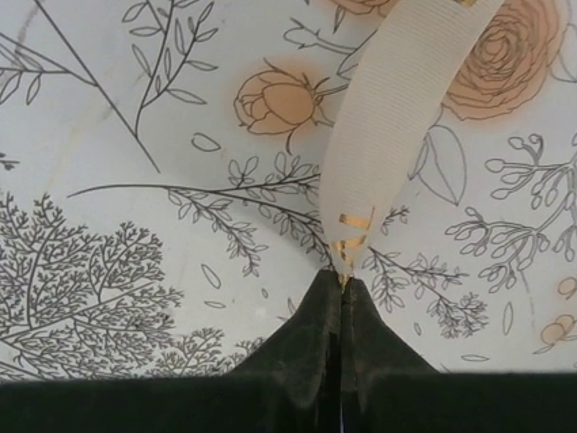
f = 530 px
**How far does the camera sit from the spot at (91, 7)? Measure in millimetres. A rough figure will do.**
117 mm

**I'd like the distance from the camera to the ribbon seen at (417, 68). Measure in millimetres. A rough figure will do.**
126 mm

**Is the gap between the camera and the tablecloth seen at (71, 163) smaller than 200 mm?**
yes

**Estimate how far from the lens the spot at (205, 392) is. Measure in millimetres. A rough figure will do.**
34 mm

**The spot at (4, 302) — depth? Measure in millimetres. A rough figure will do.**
146 mm

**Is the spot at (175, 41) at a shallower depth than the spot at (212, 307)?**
yes

